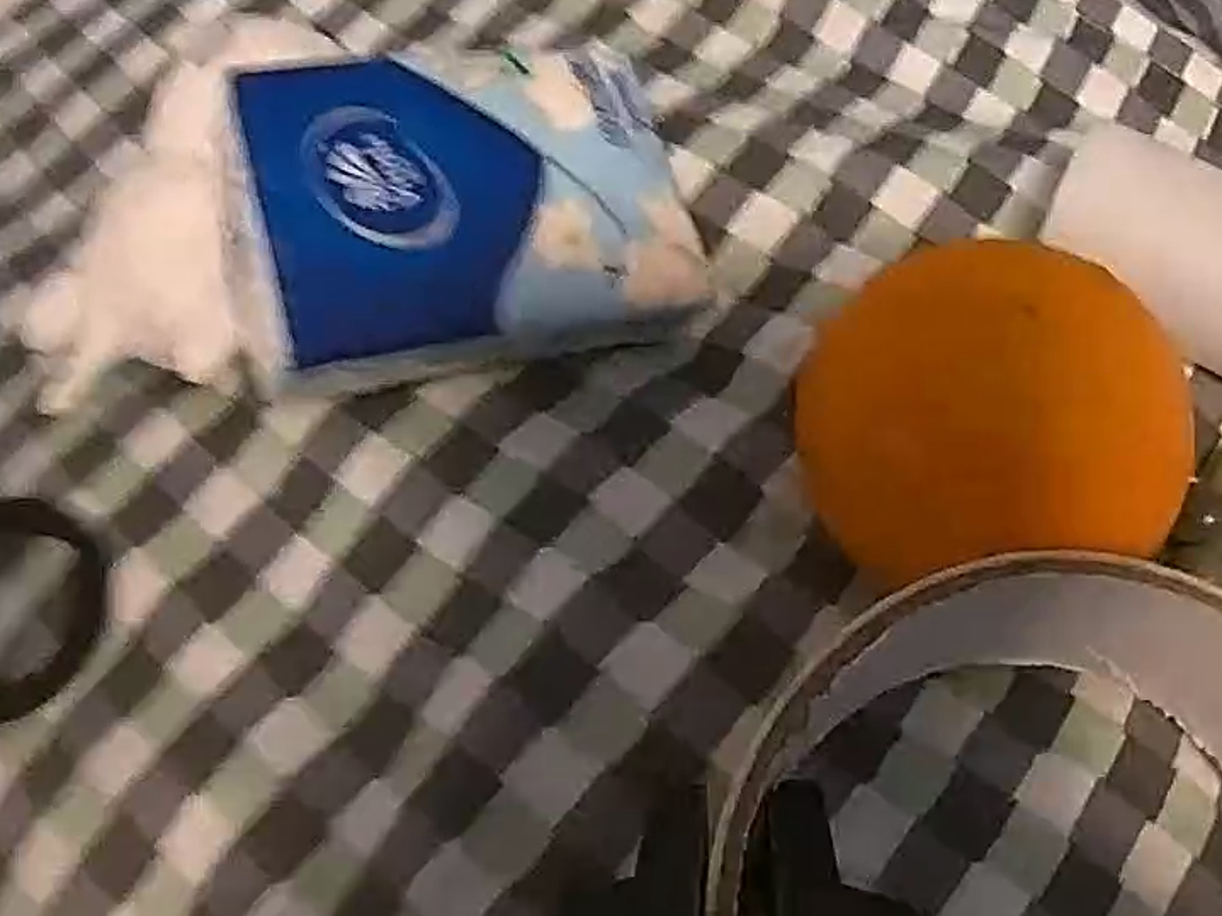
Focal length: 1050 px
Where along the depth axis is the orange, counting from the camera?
Approximately 129 mm
